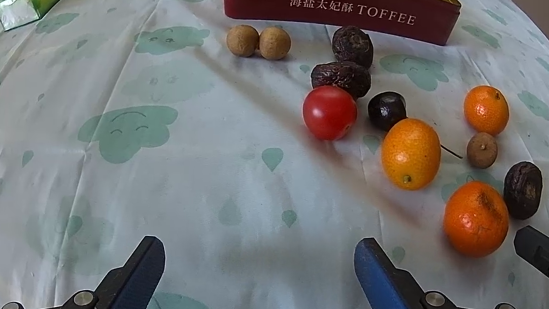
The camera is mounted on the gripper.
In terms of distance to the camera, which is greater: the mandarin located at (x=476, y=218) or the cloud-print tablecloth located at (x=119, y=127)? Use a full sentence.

Of the mandarin located at (x=476, y=218) and the cloud-print tablecloth located at (x=119, y=127), the one farther from the camera is the cloud-print tablecloth.

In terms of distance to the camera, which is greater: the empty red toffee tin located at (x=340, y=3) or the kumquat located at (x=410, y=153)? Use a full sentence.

Of the empty red toffee tin located at (x=340, y=3) and the kumquat located at (x=410, y=153), the one farther from the camera is the empty red toffee tin.

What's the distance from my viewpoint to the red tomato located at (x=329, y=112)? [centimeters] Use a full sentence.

Relative to the camera, the red tomato located at (x=329, y=112) sits at a depth of 14.7 centimeters.

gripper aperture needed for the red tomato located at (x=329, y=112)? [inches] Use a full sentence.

Side to side, the width of the red tomato located at (x=329, y=112) is about 1.2 inches.

